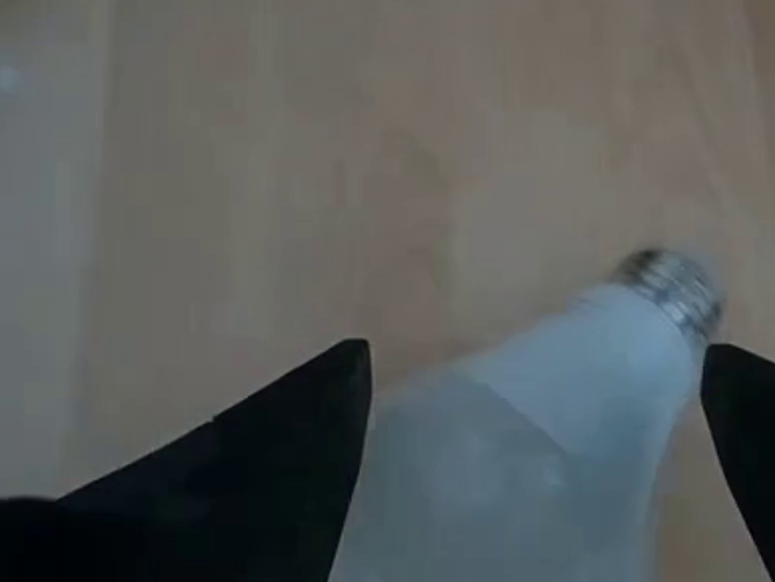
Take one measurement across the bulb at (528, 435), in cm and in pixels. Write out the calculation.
Actual size ≈ 6.1 cm
Opposite edges: (384, 397), (656, 469)
Apparent size = √((656 - 384)² + (469 - 397)²) = 281 px
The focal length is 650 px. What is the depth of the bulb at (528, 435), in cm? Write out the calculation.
Distance = focal length · actual size / apparent size = 650 · 6.1 / 281 = 14.1 cm
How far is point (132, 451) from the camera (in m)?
0.140
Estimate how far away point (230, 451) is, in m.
0.067
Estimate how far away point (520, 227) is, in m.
0.159
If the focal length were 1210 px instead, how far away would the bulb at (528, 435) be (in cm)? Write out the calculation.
Distance = focal length · actual size / apparent size = 1210 · 6.1 / 281 = 26.3 cm
